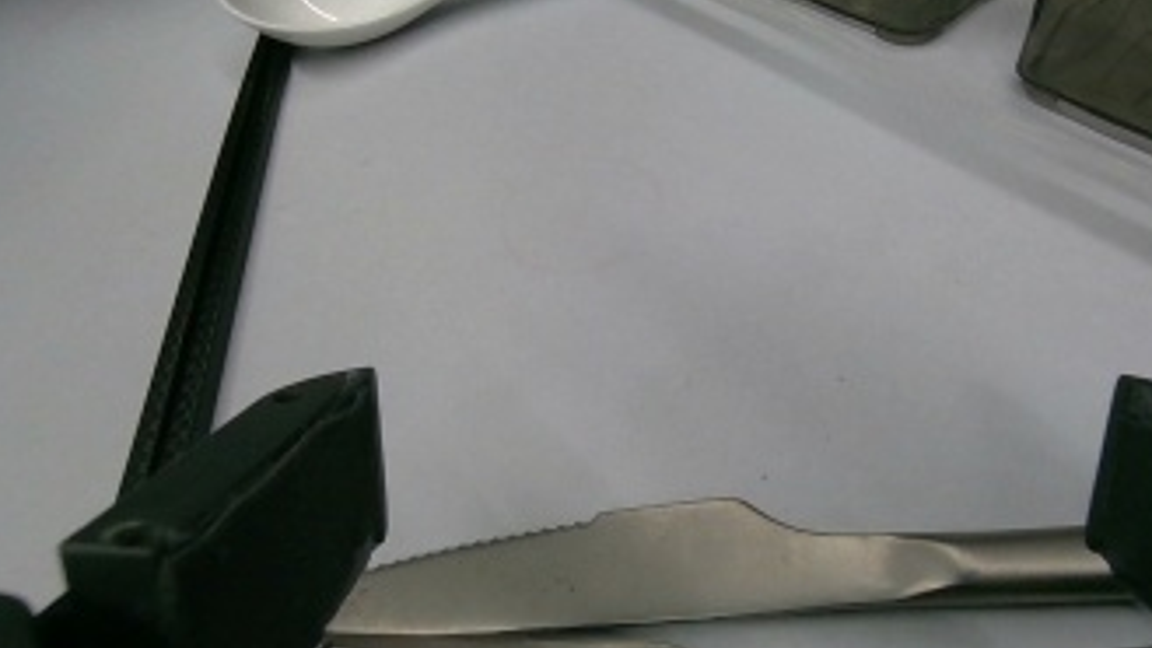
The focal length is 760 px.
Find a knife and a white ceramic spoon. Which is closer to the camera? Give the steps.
Knife: at (698, 558), depth ≈ 12.7 cm
White ceramic spoon: at (316, 5), depth ≈ 24.1 cm
Comparison: 12.7 < 24.1
Closer: knife
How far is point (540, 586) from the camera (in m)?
0.13
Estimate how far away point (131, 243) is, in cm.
20.0
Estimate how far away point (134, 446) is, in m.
0.16
